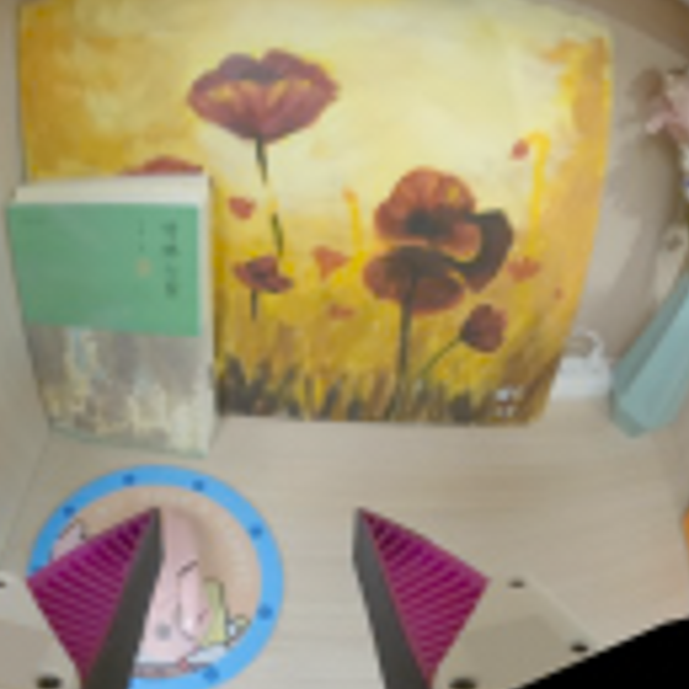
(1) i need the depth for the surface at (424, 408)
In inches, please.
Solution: 17.7
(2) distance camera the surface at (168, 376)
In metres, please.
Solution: 0.369
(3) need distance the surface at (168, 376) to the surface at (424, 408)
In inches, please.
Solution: 9.5
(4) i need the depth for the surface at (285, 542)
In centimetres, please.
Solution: 36.3
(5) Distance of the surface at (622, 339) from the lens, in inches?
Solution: 21.3
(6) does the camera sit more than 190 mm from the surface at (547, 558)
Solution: yes
